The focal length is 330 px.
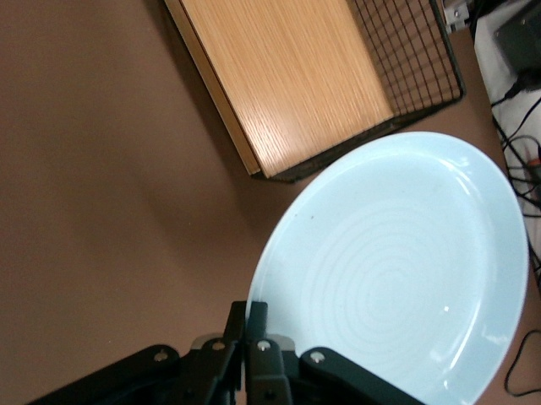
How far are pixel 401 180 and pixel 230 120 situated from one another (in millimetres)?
309

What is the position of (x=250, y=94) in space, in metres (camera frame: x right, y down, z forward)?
(-0.021, -0.105, 0.316)

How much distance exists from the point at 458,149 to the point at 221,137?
34.3 cm

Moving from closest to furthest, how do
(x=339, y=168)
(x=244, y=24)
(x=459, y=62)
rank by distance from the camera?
(x=339, y=168), (x=244, y=24), (x=459, y=62)

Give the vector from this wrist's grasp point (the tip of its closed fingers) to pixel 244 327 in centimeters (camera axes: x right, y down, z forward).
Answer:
(-0.1, -0.9, -2.9)

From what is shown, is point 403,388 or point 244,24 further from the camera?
point 244,24

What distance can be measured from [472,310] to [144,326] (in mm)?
424

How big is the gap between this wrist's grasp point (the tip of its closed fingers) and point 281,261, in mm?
34

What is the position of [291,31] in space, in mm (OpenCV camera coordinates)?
(18, -169, 319)

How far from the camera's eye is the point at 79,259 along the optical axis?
450mm

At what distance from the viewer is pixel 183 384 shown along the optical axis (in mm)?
92

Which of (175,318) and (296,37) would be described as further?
(175,318)

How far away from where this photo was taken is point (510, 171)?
21.95 inches

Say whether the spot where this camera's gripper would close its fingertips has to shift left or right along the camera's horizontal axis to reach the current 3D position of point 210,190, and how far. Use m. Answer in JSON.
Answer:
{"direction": "left", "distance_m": 0.078}

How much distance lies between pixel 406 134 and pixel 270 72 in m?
0.186

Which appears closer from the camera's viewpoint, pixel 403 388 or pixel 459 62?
pixel 403 388

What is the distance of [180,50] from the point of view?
451 millimetres

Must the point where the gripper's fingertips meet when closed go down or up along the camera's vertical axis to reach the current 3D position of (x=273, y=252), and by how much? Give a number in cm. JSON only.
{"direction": "up", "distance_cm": 3.5}

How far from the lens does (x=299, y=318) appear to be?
184 mm

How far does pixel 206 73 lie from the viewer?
451 mm

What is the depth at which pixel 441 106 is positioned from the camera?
28.3 cm

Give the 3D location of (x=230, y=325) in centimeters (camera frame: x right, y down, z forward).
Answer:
(-1.7, 5.0, 13.4)

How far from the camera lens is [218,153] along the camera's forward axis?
0.471m

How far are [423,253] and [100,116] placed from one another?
0.430 meters

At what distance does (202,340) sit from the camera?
0.127 metres

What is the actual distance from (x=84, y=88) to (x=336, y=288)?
42.7 centimetres

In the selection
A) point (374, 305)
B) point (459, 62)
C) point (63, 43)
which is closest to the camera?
point (374, 305)
